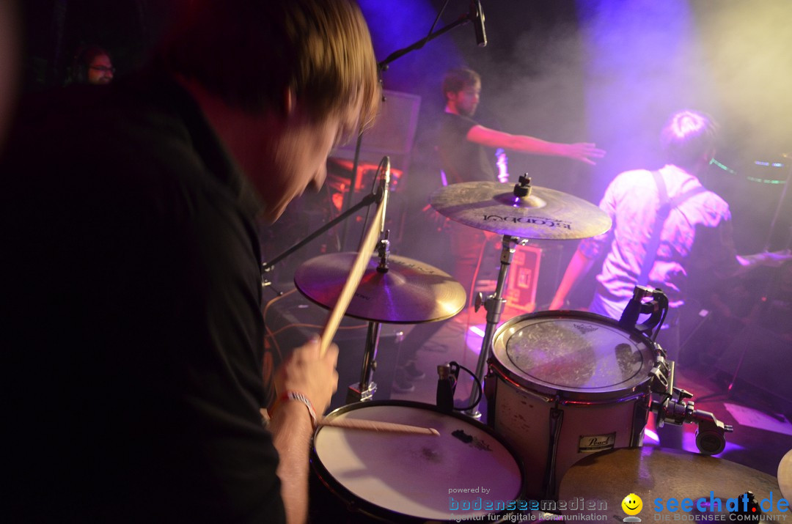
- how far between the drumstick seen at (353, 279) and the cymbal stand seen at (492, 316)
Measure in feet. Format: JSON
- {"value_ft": 1.3}
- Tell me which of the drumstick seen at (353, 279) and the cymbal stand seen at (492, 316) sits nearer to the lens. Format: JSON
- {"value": "drumstick"}
